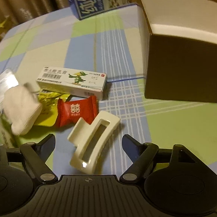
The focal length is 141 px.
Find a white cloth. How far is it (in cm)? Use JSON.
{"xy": [23, 108], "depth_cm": 19.1}
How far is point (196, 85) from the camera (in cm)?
15.0
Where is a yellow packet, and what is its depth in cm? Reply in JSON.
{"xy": [49, 104], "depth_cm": 22.3}
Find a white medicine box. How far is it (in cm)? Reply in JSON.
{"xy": [72, 82], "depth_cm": 22.9}
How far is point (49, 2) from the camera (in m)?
1.15
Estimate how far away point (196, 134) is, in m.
0.16
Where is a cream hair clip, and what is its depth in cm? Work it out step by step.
Pixel: (98, 128)
Opposite edges: (73, 167), (104, 110)
Span in the image = √((104 − 73)² + (167 − 110)²) = 65 px
True span ≈ 8.7 cm
Depth = focal length × true span ÷ span in the image = 141 × 8.7 ÷ 65 = 18.9 cm
